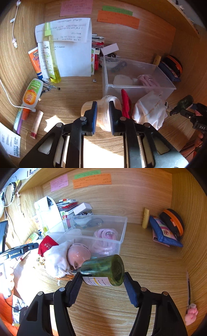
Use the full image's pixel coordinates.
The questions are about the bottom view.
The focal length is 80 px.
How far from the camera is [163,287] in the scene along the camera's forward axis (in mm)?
142

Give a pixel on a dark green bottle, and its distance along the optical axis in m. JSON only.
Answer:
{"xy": [103, 270], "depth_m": 0.093}

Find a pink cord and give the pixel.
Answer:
(106, 235)

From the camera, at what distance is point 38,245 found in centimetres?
18.3

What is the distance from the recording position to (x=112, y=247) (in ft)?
0.579

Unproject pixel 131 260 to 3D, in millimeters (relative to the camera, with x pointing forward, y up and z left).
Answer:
(213, -20, -83)

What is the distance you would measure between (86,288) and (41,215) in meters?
0.431

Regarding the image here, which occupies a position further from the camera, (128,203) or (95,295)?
(128,203)

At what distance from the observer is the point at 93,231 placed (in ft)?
1.115

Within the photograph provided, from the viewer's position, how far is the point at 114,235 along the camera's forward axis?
25.8cm

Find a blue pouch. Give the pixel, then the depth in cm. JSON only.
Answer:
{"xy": [163, 232], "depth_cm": 20.9}

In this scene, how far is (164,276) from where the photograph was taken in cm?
16.2

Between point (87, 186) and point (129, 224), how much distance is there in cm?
30.0

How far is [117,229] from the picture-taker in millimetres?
305

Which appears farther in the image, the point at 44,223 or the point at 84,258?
the point at 44,223

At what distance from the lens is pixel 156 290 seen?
14.1cm

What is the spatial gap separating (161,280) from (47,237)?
34.1cm

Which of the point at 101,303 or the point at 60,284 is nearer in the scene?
the point at 101,303

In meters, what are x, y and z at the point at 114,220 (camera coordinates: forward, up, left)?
(0.283, 0.125, -0.046)

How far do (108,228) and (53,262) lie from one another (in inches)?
9.59

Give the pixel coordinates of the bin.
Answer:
(120, 240)
